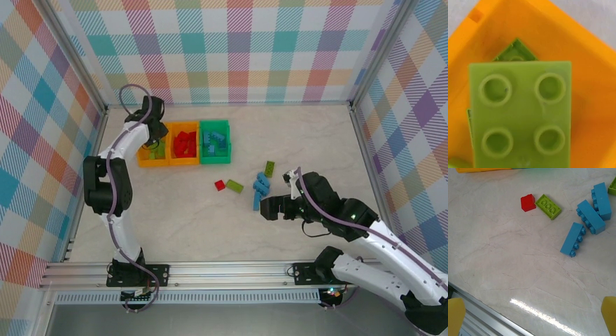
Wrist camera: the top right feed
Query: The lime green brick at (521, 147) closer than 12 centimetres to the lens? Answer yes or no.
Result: yes
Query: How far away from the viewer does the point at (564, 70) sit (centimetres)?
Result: 7.2 centimetres
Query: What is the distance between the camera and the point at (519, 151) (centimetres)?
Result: 7.2 centimetres
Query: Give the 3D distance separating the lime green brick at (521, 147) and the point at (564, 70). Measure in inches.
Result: 1.1 inches
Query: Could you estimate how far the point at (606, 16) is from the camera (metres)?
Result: 0.236 metres
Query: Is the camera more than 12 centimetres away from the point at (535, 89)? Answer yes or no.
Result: no
